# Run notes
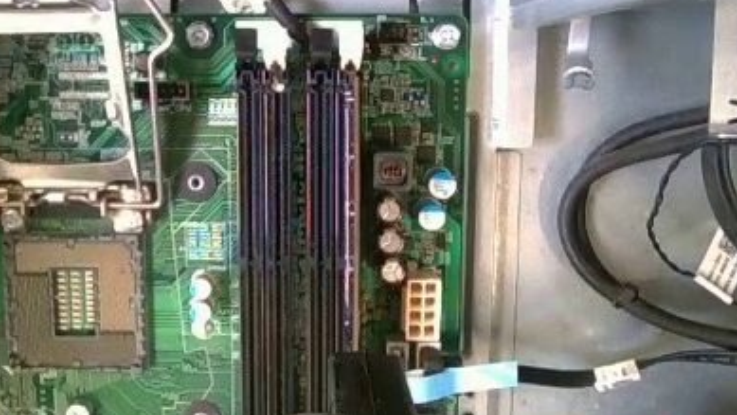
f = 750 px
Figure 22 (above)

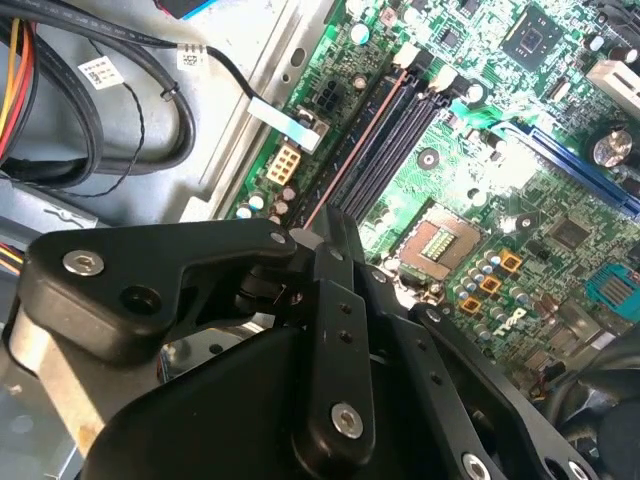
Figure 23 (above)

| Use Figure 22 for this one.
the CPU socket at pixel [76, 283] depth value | 22.8 cm |
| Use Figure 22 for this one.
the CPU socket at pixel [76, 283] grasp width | 4.1 cm |
